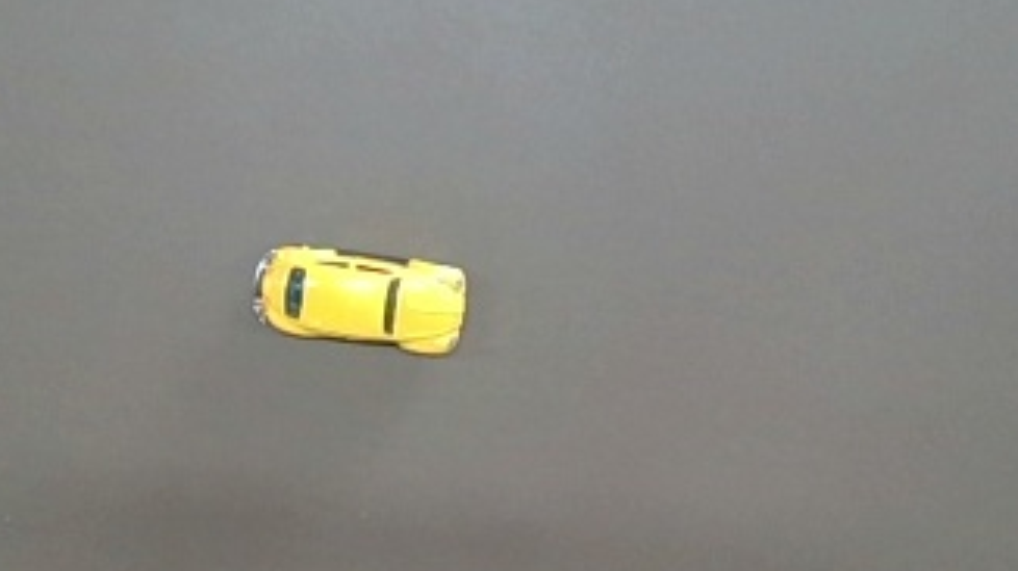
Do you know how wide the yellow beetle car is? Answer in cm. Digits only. 4.5
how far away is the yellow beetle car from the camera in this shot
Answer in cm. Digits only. 61.2
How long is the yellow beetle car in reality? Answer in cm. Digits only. 10.6
